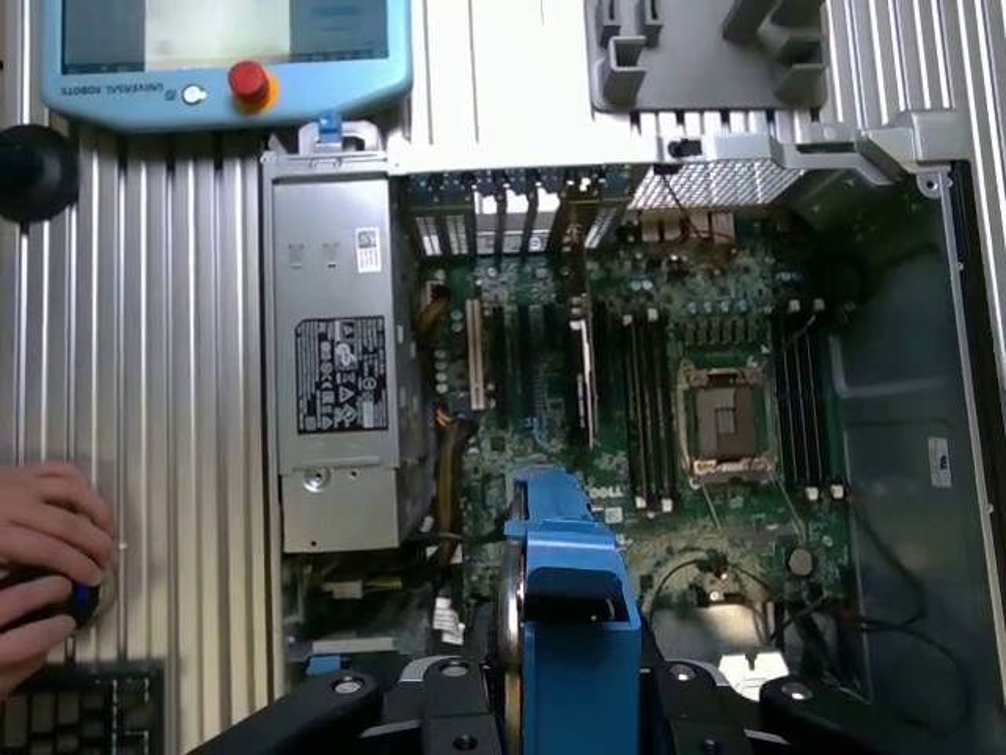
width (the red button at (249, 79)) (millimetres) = 30
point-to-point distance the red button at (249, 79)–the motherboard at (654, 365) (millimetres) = 386
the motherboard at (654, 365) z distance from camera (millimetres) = 494
